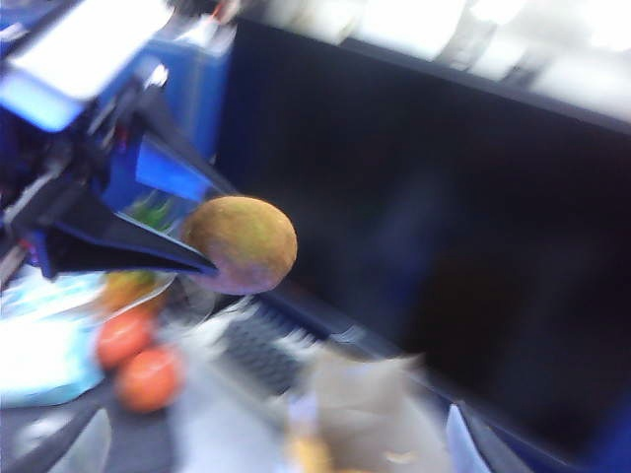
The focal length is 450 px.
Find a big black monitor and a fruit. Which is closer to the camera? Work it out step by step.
Big black monitor: at (424, 227), depth ≈ 53.2 cm
Fruit: at (242, 243), depth ≈ 23.4 cm
Compare the depths: 23.4 < 53.2
Closer: fruit
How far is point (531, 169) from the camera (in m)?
0.458
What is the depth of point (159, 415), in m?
0.602
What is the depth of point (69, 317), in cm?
75.2
